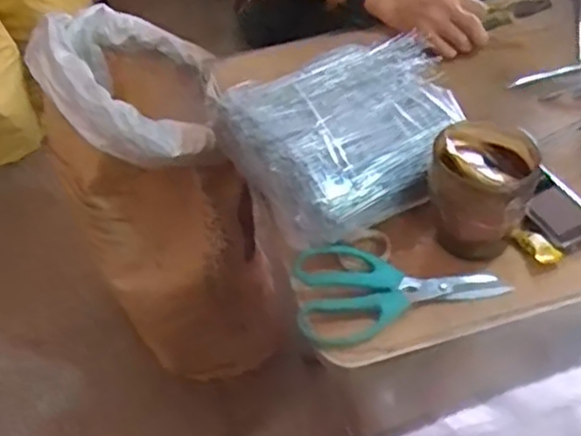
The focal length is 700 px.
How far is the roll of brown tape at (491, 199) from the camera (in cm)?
63.0
